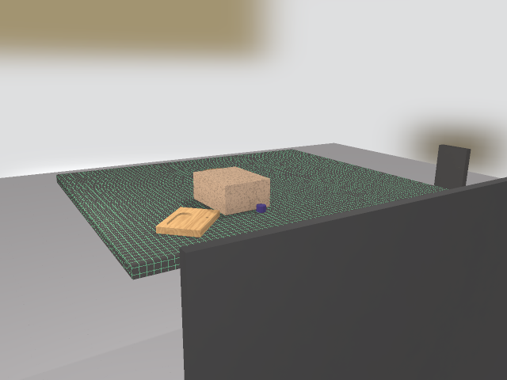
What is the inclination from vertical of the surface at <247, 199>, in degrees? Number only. 0
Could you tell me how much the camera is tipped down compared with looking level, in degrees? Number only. 15
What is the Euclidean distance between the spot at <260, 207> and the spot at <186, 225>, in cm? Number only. 21.7
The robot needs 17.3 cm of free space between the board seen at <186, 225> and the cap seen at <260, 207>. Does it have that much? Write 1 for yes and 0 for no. 0
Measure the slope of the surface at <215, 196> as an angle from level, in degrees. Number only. 90
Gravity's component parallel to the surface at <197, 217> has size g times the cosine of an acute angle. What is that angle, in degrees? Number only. 90
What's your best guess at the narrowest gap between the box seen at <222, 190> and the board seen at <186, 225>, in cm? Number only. 1.4
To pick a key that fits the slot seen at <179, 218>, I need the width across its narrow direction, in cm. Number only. 3.5
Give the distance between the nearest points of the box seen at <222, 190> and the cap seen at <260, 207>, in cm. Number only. 0.7
